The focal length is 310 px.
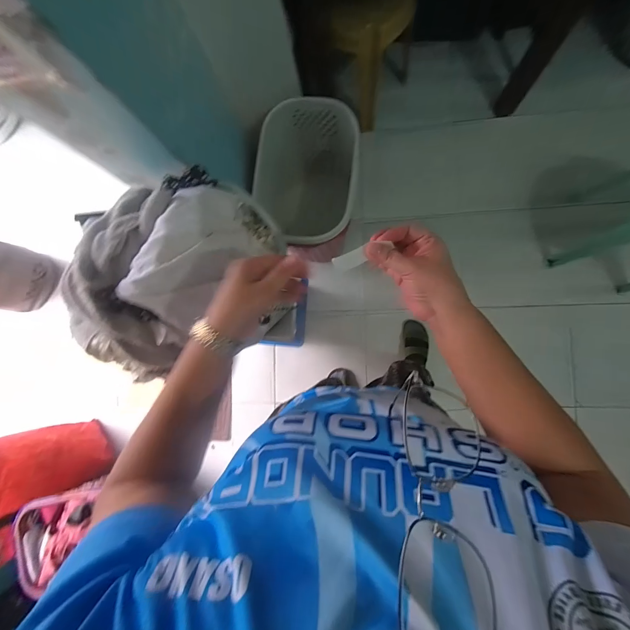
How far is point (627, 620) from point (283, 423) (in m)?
0.221

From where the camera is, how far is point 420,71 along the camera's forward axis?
52.58 inches

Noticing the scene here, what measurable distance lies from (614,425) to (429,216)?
3.686 ft

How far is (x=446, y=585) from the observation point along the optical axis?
168 millimetres

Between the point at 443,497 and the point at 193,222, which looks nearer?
the point at 443,497

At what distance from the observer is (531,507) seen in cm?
20.7

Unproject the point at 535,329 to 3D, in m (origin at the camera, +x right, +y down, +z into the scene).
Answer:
(0.917, 0.060, 1.284)

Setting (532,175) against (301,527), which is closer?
(301,527)

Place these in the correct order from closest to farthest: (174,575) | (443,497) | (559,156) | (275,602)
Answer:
(275,602), (174,575), (443,497), (559,156)

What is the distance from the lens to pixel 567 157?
1108 millimetres

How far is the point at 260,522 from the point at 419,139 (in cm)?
164.8

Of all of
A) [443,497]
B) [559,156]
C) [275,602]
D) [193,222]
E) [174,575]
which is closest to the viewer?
[275,602]

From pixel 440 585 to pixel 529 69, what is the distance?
1529mm

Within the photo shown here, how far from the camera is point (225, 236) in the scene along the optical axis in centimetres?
54.5

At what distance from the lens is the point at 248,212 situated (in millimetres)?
659

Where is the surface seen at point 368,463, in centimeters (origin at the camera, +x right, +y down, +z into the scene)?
(4.0, 11.1, 23.1)

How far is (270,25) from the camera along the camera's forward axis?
762 millimetres

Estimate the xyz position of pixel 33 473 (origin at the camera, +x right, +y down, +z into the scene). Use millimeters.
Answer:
(-1045, 589, 1145)

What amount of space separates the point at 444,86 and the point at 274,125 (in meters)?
0.876

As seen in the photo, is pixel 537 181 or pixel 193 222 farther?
pixel 537 181

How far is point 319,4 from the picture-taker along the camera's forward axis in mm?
788

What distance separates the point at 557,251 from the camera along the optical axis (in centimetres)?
120.0
